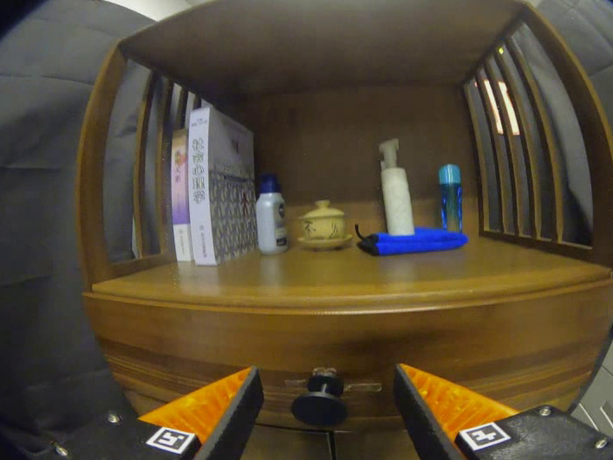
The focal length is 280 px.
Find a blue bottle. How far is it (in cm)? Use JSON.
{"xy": [451, 196], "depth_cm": 40.9}
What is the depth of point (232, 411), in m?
0.095
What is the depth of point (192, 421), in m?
0.085
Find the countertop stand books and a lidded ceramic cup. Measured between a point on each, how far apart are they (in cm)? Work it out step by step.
Countertop stand books: pixel (217, 187), depth: about 35.7 cm
Lidded ceramic cup: pixel (322, 226), depth: about 41.0 cm
Offset across the image: about 15.3 cm
Depth offset = 41.0 - 35.7 = 5.3 cm
Distance = sqrt(offset across the image^2 + depth offset^2) = sqrt(15.3^2 + 5.3^2) = 16.2 cm
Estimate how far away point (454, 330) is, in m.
0.178
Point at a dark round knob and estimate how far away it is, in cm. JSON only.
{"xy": [318, 404], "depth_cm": 15.1}
